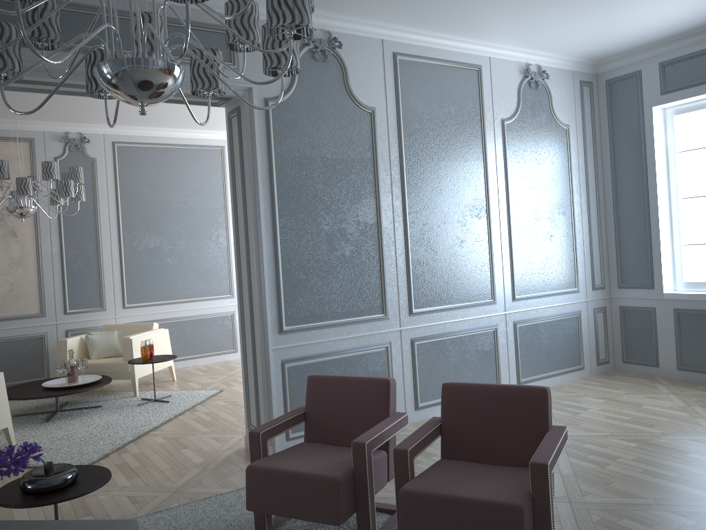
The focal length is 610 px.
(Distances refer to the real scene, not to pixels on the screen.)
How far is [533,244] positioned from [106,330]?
4.31 m

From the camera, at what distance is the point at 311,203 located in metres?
3.88

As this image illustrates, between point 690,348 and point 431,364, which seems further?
point 690,348

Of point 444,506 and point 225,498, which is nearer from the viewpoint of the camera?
point 444,506

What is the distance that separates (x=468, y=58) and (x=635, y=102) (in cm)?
163

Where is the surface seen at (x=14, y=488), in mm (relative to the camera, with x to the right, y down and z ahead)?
(-1292, 896, 2336)

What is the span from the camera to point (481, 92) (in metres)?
4.69

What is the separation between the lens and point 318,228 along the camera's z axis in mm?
3894

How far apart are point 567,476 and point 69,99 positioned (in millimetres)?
5043

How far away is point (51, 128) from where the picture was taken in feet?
20.9

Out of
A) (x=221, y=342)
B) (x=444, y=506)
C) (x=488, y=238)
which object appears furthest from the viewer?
(x=221, y=342)

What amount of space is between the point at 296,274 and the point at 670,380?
3303mm

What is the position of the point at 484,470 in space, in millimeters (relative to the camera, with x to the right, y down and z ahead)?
(508, 837, 2362)

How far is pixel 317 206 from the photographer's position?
3.90m

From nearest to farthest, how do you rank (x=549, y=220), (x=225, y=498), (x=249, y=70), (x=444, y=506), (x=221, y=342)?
(x=444, y=506) → (x=225, y=498) → (x=249, y=70) → (x=549, y=220) → (x=221, y=342)

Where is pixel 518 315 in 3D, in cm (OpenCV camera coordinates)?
(132, 49, 486)

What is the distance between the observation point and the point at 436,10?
3.98 meters

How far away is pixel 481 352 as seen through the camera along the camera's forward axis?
182 inches

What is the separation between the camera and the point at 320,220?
391 cm

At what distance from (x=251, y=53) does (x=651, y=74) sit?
3387mm

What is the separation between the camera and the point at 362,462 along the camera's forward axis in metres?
2.41

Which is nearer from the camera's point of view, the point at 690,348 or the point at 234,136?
the point at 234,136

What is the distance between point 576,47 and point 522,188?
47.9 inches
